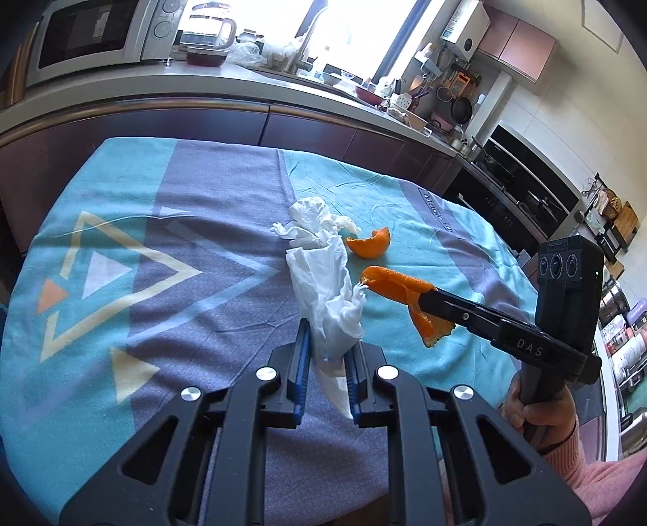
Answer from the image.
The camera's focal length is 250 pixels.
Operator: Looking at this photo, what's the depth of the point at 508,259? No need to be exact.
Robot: 21 inches from the camera.
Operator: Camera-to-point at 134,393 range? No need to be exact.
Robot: Roughly 4 inches from the viewpoint.
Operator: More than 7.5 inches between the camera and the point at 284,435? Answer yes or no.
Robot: No.
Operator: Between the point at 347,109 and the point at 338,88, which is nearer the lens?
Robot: It's the point at 347,109.
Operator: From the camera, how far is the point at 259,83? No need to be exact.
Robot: Somewhere near 17 inches.
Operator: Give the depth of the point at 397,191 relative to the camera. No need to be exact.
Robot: It's about 19 inches away.
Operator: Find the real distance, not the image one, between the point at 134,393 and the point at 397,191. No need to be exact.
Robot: Around 20 inches, point to point.
